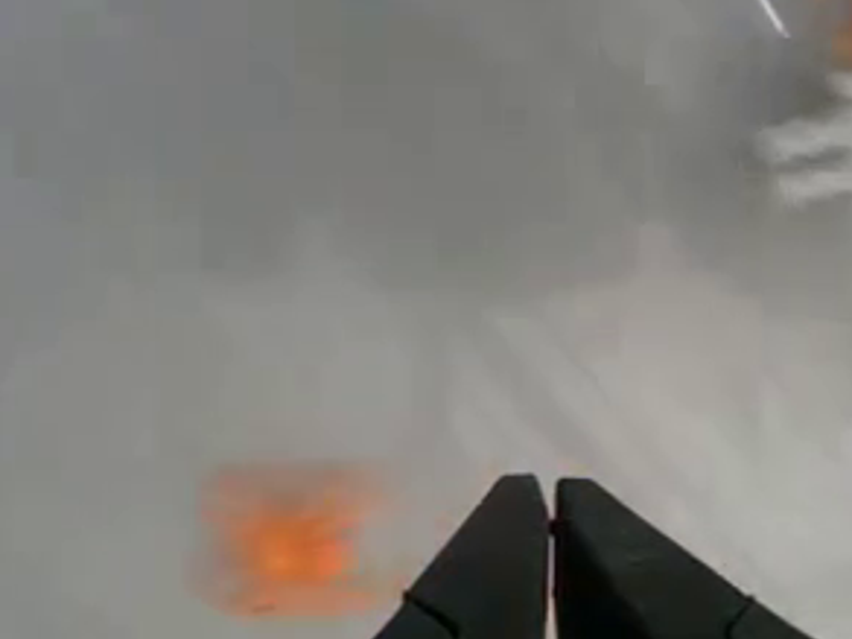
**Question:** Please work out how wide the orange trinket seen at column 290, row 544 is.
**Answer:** 24mm.

